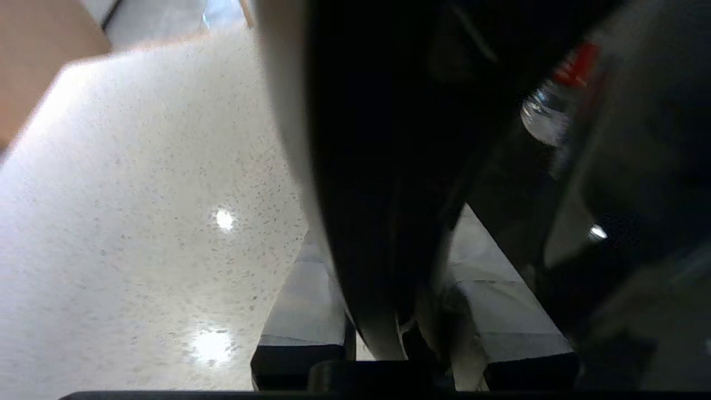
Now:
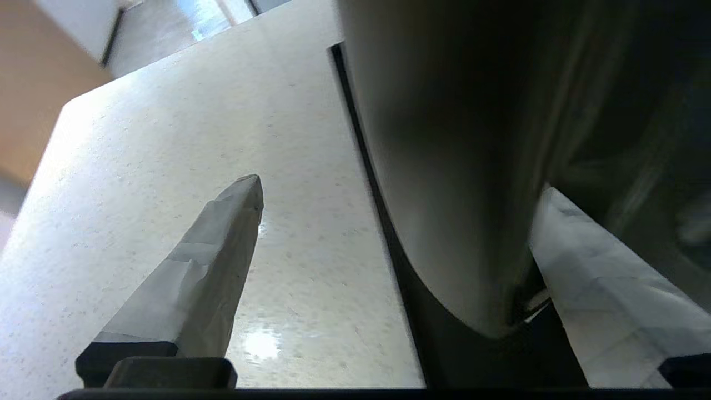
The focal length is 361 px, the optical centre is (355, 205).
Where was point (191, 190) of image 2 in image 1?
[196, 185]
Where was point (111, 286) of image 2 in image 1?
[92, 281]
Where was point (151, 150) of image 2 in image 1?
[155, 134]
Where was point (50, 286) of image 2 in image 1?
[18, 270]
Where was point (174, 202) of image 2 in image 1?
[174, 196]
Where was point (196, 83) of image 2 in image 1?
[213, 69]
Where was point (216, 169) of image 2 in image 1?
[226, 167]
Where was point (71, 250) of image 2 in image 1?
[49, 232]
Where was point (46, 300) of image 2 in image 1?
[12, 286]
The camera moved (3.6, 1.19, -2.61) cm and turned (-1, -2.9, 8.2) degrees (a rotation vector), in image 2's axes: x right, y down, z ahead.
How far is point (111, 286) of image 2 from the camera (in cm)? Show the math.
In image 1: (92, 281)
Lens distortion: small
Without the rotation = (92, 281) rotated by (1, 2.9, -8.2) degrees = (132, 306)
Disparity in x = 132 - 111 = 21 px
Pixels from centre = 132 - 355 = -223 px
Depth = (focal length * move right - pixels from centre * move ahead) / disparity = (361 * 3.6 - (-223) * (-2.61)) / 21 = (1299.6 - 582.03) / 21 = 717.57 / 21 = 34.2 cm
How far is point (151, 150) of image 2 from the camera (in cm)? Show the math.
In image 1: (155, 134)
Lens distortion: small
Without the rotation = (155, 134) rotated by (1, 2.9, -8.2) degrees = (169, 157)
Disparity in x = 169 - 151 = 18 px
Pixels from centre = 169 - 355 = -186 px
Depth = (focal length * move right - pixels from centre * move ahead) / disparity = (361 * 3.6 - (-186) * (-2.61)) / 18 = (1299.6 - 485.46) / 18 = 814.14 / 18 = 45.2 cm
